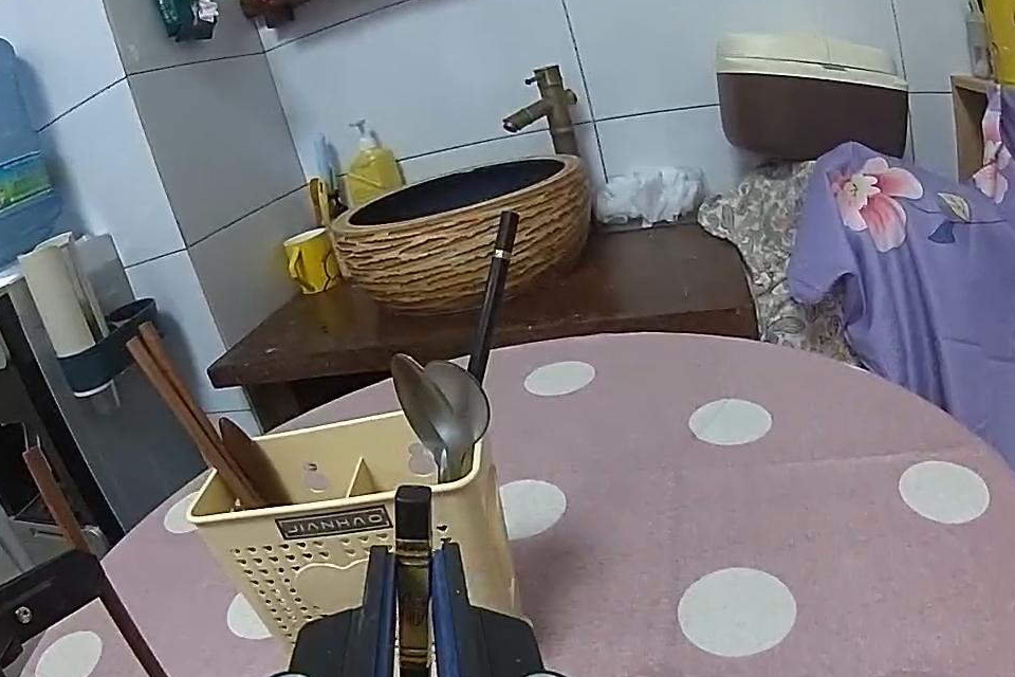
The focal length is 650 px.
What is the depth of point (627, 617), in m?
0.353
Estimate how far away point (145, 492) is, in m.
1.061
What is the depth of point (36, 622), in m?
0.169
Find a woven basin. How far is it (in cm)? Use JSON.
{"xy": [419, 249], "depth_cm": 80.1}
